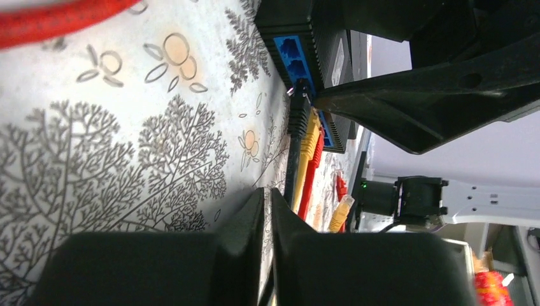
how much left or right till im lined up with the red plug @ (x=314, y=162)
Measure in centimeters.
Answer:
3.1 centimetres to the right
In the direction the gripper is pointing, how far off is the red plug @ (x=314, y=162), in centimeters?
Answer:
3.3 centimetres
